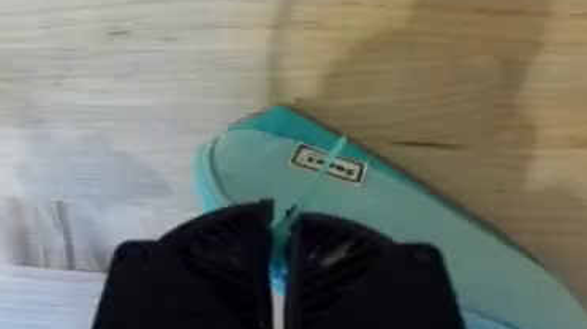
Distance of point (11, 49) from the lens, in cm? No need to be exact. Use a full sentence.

The range from the camera to point (11, 49) is 33 centimetres.

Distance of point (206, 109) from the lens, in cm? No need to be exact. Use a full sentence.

The range from the camera to point (206, 109) is 32 centimetres.

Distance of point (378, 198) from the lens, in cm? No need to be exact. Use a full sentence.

The range from the camera to point (378, 198) is 26 centimetres.

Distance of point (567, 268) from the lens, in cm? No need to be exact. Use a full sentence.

The range from the camera to point (567, 268) is 30 centimetres.

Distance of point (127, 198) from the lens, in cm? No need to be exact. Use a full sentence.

The range from the camera to point (127, 198) is 34 centimetres.

